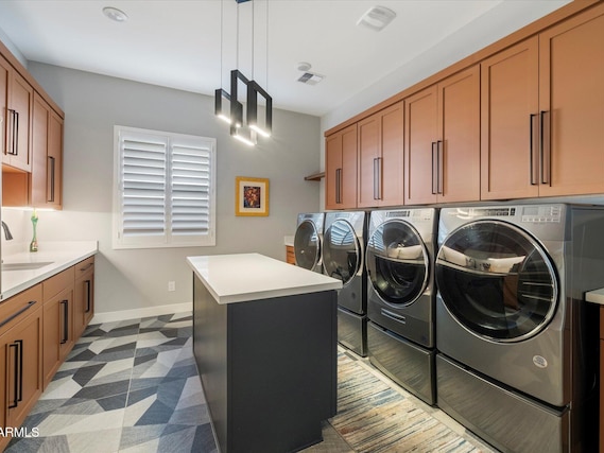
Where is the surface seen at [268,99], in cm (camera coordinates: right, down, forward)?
(-24, -92, 212)

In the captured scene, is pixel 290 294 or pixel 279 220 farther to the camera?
pixel 279 220

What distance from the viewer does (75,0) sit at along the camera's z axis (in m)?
2.28

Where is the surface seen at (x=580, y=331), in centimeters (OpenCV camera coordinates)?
(130, 49, 137)

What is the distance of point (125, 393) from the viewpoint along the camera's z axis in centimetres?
212

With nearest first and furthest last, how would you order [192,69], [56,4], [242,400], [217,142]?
[242,400]
[56,4]
[192,69]
[217,142]

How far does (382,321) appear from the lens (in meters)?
2.34

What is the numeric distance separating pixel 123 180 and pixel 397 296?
11.0 feet

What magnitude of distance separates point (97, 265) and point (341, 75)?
3.64 metres

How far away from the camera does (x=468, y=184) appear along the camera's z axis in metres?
2.01

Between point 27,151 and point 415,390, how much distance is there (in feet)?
11.7

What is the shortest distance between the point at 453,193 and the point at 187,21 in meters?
2.59

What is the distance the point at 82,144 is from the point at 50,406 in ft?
8.90

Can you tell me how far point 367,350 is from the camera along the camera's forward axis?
2.60 metres

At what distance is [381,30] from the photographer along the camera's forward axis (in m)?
2.60

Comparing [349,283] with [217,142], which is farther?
[217,142]

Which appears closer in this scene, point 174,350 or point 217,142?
point 174,350

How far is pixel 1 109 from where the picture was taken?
203cm

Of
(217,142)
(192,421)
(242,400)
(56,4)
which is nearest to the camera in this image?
(242,400)

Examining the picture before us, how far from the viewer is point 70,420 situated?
71.4 inches

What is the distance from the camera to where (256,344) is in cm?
138

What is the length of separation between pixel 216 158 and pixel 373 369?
320cm

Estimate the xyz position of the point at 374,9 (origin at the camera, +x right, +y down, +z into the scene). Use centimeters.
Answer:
(57, -172, 232)
